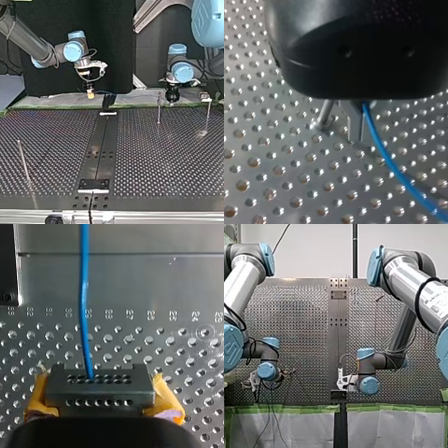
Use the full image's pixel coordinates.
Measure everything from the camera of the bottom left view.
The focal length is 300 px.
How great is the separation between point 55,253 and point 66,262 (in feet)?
0.044

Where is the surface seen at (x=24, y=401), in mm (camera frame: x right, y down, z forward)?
(-96, 72, 326)

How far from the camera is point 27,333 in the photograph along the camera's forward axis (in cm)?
30.6

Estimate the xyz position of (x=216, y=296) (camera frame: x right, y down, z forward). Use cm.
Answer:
(9.3, -3.5, 27.8)

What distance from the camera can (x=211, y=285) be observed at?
0.276m

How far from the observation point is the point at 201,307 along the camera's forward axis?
0.925 feet

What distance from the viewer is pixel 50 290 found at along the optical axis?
0.960ft

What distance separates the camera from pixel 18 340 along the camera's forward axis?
1.013 feet

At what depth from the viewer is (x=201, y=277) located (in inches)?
10.85

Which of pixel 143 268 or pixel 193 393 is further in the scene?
pixel 193 393

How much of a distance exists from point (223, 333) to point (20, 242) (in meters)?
0.208

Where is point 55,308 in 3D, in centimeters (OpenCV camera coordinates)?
(-5.6, -2.7, 29.6)

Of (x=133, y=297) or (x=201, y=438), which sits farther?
(x=201, y=438)

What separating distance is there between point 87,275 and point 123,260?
0.035m

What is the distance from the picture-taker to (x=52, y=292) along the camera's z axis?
0.293 meters

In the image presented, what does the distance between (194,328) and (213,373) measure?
48mm

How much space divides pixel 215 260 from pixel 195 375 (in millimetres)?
107

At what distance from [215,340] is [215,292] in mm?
45

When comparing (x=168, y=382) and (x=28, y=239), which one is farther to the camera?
(x=168, y=382)

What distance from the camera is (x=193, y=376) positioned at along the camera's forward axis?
0.299m

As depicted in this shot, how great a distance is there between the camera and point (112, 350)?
301 mm
